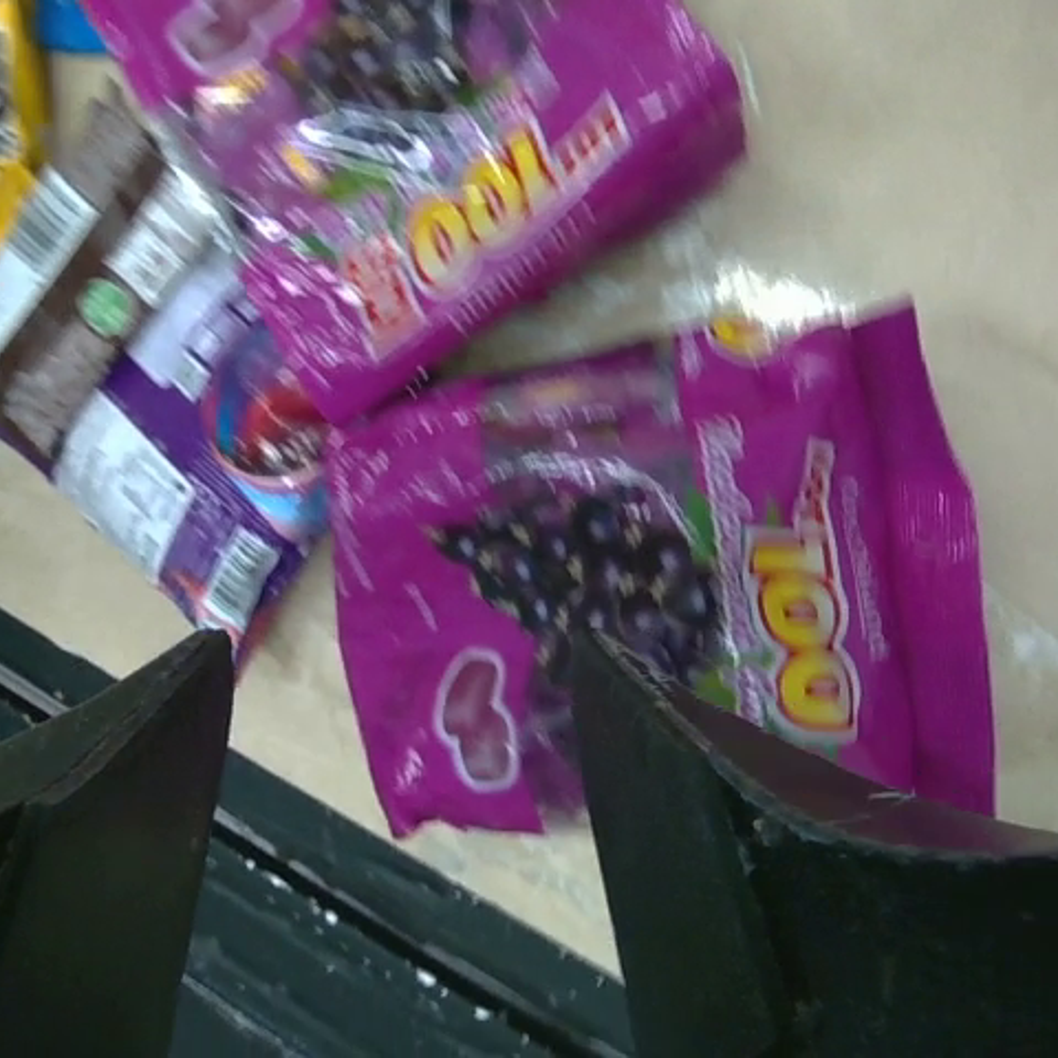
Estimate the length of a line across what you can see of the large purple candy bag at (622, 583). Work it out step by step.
Real span ≈ 17.1 cm
Endpoints: (337, 605), (977, 557)
Span in pixels = √((977 - 337)² + (605 - 557)²) = 642 px
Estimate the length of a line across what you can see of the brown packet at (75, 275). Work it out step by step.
Real span ≈ 5.2 cm
Endpoints: (12, 229), (142, 324)
Span in pixels = √((142 - 12)² + (324 - 229)²) = 161 px
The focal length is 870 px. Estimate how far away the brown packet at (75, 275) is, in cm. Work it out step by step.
Depth = focal length · real span / span in pixels = 870 · 5.2 / 161 = 28.1 cm
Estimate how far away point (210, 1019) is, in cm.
35.4
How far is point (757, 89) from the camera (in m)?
0.248
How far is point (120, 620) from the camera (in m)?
0.352
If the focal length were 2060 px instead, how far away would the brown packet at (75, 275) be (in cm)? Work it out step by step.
Depth = focal length · real span / span in pixels = 2060 · 5.2 / 161 = 66.5 cm
